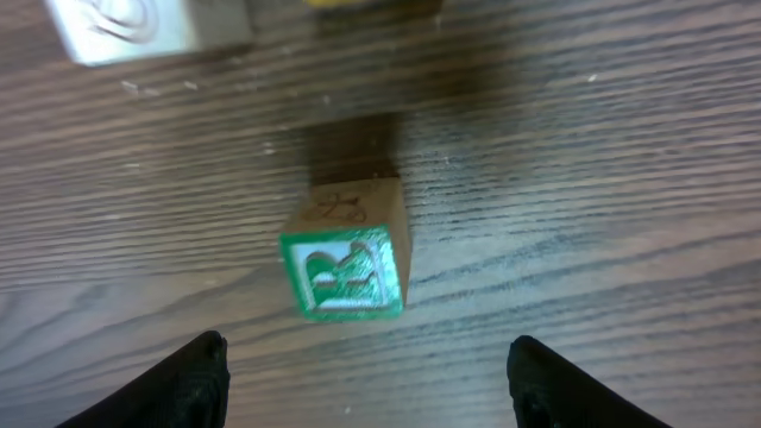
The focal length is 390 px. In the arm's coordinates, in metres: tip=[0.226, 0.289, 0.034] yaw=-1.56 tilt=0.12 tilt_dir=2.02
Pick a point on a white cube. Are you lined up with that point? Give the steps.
White cube: at (125, 27)
Spot straight below the gripper: (381, 318)
Gap right in the picture ~ -0.054 m
Gap up in the picture ~ 0.072 m
Picture right, in the arm's axes = (cos(yaw), sin(yaw)) = (cos(-1.56), sin(-1.56)) = (0.011, -1.000)
Picture up, in the arm's axes = (-sin(yaw), cos(yaw)) = (1.000, 0.011)
Move = gap right * picture right + gap up * picture up = -0.054 * (0.011, -1.000) + 0.072 * (1.000, 0.011) = (0.071, 0.055) m
Target = tip + move = (0.226, 0.289) + (0.071, 0.055) = (0.297, 0.344) m
Distance to move = sqrt(0.071**2 + 0.055**2) = 0.090 m
Lined up (within 0.02 m)? 0.090 >= 0.02, so no
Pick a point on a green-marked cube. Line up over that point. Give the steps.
Green-marked cube: at (345, 264)
Spot straight below the gripper: (381, 318)
Gap right in the picture ~ -0.009 m
Gap up in the picture ~ 0.017 m
Picture right, in the arm's axes = (cos(yaw), sin(yaw)) = (cos(-1.56), sin(-1.56)) = (0.011, -1.000)
Picture up, in the arm's axes = (-sin(yaw), cos(yaw)) = (1.000, 0.011)
Move = gap right * picture right + gap up * picture up = -0.009 * (0.011, -1.000) + 0.017 * (1.000, 0.011) = (0.017, 0.009) m
Target = tip + move = (0.226, 0.289) + (0.017, 0.009) = (0.243, 0.298) m
Distance to move = sqrt(0.017**2 + 0.009**2) = 0.019 m
Lined up before moving (within 0.02 m)? 0.019 < 0.02, so yes
